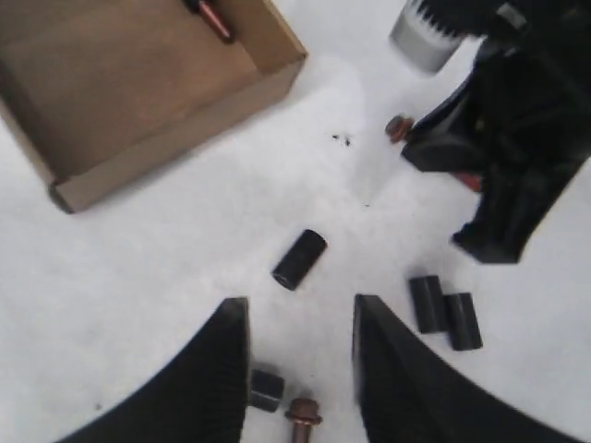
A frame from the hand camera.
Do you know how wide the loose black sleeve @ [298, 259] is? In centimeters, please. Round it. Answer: The loose black sleeve @ [298, 259]: about 2 cm.
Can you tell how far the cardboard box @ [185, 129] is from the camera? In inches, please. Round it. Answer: 10 in from the camera.
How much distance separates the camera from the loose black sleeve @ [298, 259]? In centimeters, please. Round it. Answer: The camera is 27 cm from the loose black sleeve @ [298, 259].
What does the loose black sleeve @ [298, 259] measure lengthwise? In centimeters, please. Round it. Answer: That's around 4 cm.
